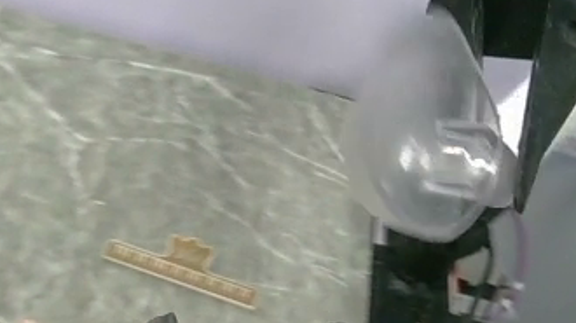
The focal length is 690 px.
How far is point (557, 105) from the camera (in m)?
0.276
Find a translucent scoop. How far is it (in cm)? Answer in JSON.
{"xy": [425, 152], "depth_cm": 23.3}
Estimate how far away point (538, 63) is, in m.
0.267
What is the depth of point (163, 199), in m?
0.693
